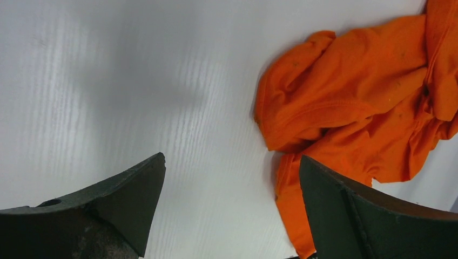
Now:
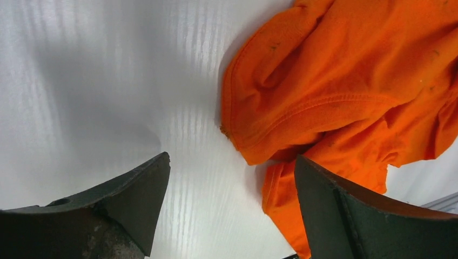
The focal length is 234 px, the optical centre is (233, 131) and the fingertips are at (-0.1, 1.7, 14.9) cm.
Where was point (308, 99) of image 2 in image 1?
[314, 103]
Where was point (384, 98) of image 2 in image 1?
[365, 106]
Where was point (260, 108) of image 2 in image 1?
[283, 104]
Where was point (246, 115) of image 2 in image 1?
[273, 108]
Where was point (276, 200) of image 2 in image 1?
[288, 181]
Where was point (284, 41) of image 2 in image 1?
[301, 62]
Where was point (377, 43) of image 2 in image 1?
[359, 71]
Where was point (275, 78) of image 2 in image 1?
[294, 86]
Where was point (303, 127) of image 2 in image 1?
[310, 121]
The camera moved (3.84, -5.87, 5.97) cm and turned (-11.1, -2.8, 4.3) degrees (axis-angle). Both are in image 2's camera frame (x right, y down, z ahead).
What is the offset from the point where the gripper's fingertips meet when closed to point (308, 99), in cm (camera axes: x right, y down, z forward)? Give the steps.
Match in image 1: (314, 103)
Lens distortion: small
Corrected for the turn = (314, 103) rotated by (11.1, 2.8, -4.3) degrees = (327, 47)
Disparity in y = 47 − 99 = -52 px
Pixels from centre = 47 − 131 = -84 px
Depth = (focal length × move down − pixels from centre × move ahead) ÷ disparity = (234 × (-5.87) − (-84) × 5.97) ÷ (-52) = (-1373.58 − (-501.48)) ÷ (-52) = -872.1 ÷ (-52) = 16.8 cm
Right of the camera = (x − centre x) × depth ÷ focal length = (308 − 233) × 16.8 ÷ 234 = 5.4 cm
Down from the camera = (y − centre y) × depth ÷ focal length = (99 − 131) × 16.8 ÷ 234 = -2.3 cm
From the fingertips = (right, down, depth) − fingertips = (5.4, -2.3, 16.8) − (-0.1, 1.7, 14.9) = (5.5, -4.0, 1.9) cm
Between the fingers? no
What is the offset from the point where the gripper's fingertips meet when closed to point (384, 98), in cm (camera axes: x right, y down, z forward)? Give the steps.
Match in image 1: (365, 106)
Lens distortion: small
Corrected for the turn = (365, 106) rotated by (11.1, 2.8, -4.3) degrees = (383, 46)
Disparity in y = 46 − 98 = -52 px
Pixels from centre = 46 − 131 = -85 px
Depth = (focal length × move down − pixels from centre × move ahead) ÷ disparity = (234 × (-5.87) − (-85) × 5.97) ÷ (-52) = (-1373.58 − (-507.45)) ÷ (-52) = -866.13 ÷ (-52) = 16.7 cm
Right of the camera = (x − centre x) × depth ÷ focal length = (384 − 233) × 16.7 ÷ 234 = 10.8 cm
Down from the camera = (y − centre y) × depth ÷ focal length = (98 − 131) × 16.7 ÷ 234 = -2.4 cm
From the fingertips = (right, down, depth) − fingertips = (10.8, -2.4, 16.7) − (-0.1, 1.7, 14.9) = (10.9, -4.1, 1.8) cm
Between the fingers? no
